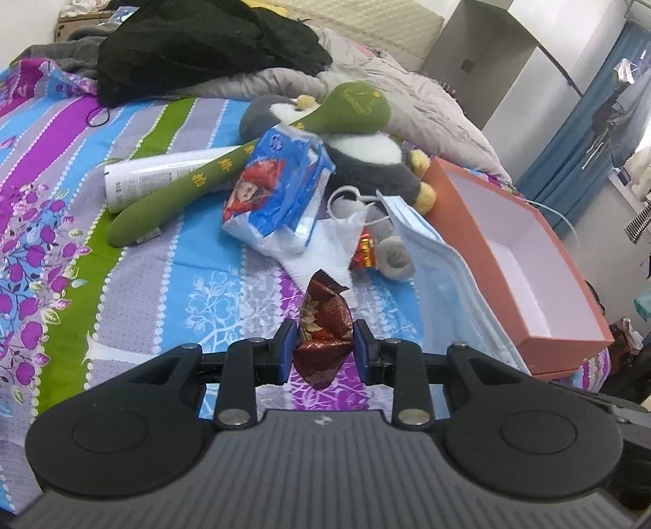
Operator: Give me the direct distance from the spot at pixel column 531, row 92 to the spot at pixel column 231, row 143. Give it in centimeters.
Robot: 210.2
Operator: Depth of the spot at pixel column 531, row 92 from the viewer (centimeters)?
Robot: 150.5
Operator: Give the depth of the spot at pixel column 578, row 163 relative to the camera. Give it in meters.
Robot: 1.612
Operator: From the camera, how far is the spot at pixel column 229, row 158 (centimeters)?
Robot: 33.5
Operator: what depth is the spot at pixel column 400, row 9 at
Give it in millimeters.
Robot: 1414
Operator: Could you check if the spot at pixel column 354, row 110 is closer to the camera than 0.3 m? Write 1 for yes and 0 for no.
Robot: 0
